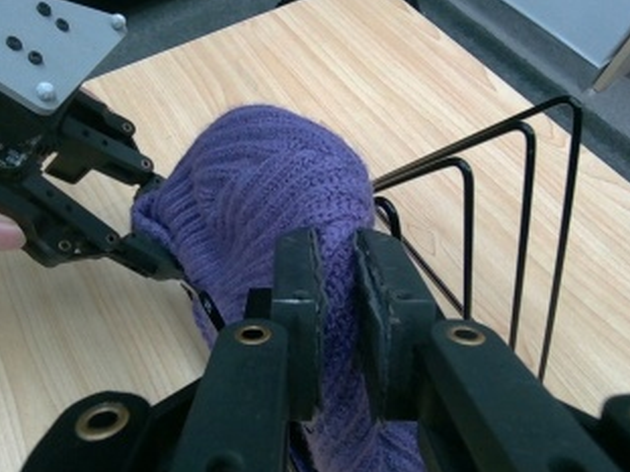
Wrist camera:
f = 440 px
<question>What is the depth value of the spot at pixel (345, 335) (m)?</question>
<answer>Roughly 0.096 m.</answer>
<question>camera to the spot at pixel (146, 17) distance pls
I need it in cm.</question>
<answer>I'd estimate 142.5 cm.</answer>
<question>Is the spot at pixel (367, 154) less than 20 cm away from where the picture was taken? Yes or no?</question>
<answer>no</answer>
